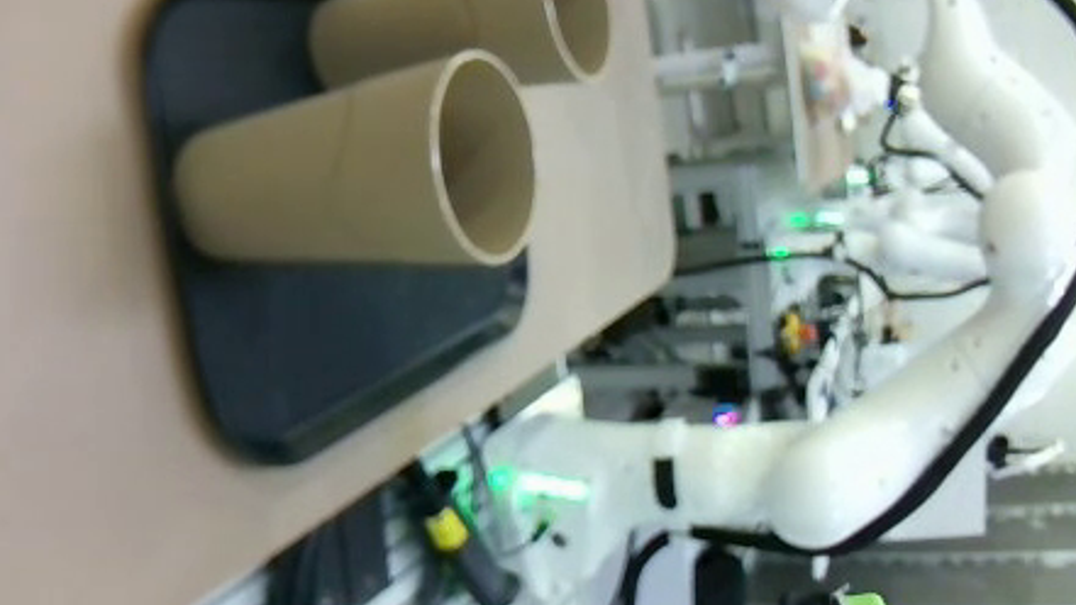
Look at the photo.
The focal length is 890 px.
Input: If this photo were rotated 90 degrees clockwise, would the black tray near x=308, y=350 end up nearer the bottom or top?
Output: top
Input: If the black tray near x=308, y=350 were pushed sideways toward the image's nearest edge, would it go right or left?
Output: left
